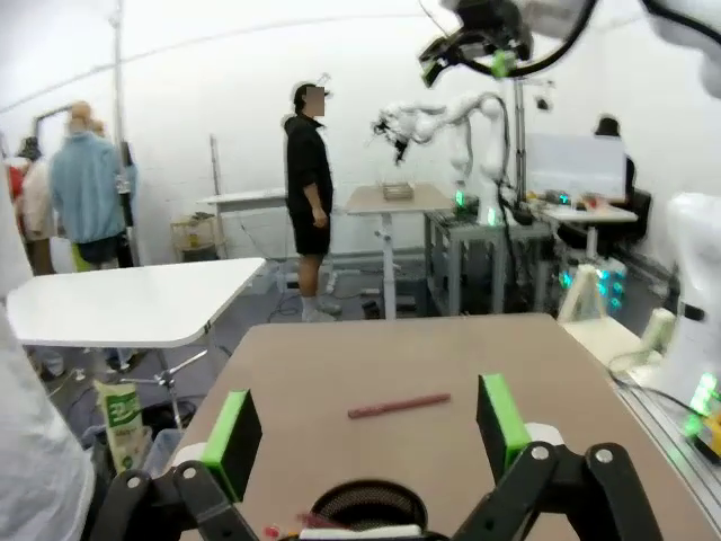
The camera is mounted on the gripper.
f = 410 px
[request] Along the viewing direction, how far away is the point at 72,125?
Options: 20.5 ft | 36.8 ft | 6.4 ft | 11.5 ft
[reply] 6.4 ft
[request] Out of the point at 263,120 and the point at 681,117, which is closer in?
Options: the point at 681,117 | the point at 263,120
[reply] the point at 681,117
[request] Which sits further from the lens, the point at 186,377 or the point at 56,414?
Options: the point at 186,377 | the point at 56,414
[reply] the point at 186,377
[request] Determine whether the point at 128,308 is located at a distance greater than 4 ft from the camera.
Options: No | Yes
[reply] No
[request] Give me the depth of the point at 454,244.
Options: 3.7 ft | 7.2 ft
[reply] 7.2 ft
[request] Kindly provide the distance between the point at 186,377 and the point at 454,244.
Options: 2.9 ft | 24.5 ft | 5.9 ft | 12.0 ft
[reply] 5.9 ft
